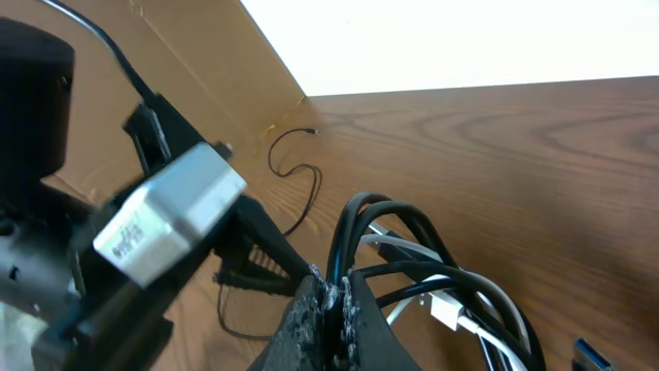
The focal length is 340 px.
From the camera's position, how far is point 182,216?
4.40 inches

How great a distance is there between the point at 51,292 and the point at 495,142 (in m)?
0.46

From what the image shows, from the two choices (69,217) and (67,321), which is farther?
(69,217)

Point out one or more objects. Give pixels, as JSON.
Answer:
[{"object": "white plug", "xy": [444, 308]}]

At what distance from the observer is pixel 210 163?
0.13 meters

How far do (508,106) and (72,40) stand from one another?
84.8cm

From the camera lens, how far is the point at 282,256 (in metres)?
0.20

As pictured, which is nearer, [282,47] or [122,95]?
[122,95]

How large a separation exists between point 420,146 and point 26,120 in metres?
0.47

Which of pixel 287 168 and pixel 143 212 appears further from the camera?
pixel 287 168

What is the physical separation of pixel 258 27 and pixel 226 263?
84.4 cm

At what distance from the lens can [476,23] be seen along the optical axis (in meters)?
0.47

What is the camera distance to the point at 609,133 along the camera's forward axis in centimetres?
35.2

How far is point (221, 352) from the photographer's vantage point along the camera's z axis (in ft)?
1.43

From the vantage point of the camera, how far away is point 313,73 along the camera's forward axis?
2.898 feet

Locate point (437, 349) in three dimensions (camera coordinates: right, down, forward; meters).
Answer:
(0.098, 0.146, 0.293)

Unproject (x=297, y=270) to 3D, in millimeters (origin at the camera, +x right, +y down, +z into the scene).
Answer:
(-18, 52, 201)

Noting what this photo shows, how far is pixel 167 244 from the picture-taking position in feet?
0.39
